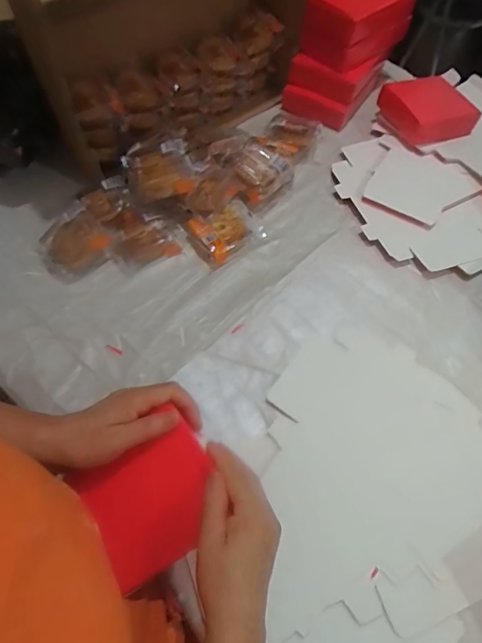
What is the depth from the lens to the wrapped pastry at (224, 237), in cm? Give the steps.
Edge pixels: (195, 251), (255, 216)
Actual span across the line of sight: about 11.1 cm
Span in pixels = sqrt((255 - 195)^2 + (251 - 216)^2) = 69 px
Focal length: about 420 px
Depth = focal length * actual span / span in pixels = 420 * 11.1 / 69 = 67.6 cm
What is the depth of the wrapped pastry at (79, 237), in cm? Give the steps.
Edge pixels: (48, 271), (100, 223)
Actual span across the line of sight: about 10.8 cm
Span in pixels = sqrt((100 - 48)^2 + (271 - 223)^2) = 71 px
Depth = focal length * actual span / span in pixels = 420 * 10.8 / 71 = 63.9 cm
